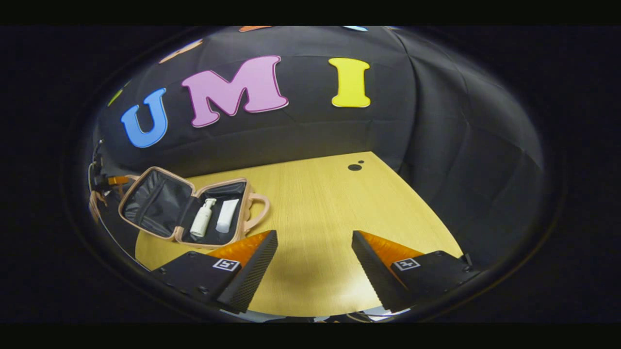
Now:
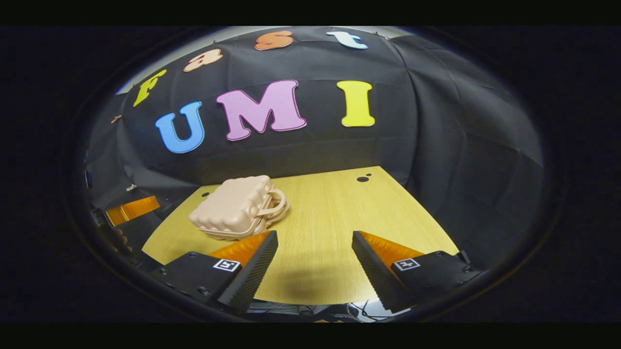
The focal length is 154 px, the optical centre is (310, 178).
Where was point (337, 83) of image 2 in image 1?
[330, 60]
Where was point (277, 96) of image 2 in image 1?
[254, 72]
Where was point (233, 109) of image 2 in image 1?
[200, 91]
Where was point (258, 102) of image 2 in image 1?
[229, 80]
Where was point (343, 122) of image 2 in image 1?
[334, 101]
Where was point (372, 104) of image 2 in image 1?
[369, 84]
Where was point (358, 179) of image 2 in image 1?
[349, 167]
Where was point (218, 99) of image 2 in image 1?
[184, 82]
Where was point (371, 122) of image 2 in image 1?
[366, 103]
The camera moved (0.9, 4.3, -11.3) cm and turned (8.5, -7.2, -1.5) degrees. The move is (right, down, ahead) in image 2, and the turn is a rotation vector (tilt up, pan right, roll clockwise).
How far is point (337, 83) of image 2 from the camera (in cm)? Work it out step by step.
Same point in image 1: (330, 60)
Lens distortion: too large to triangulate
Estimated depth ≈ 54.6 cm
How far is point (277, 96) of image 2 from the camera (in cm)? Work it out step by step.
Same point in image 1: (254, 72)
Lens distortion: too large to triangulate
Estimated depth ≈ 55.3 cm
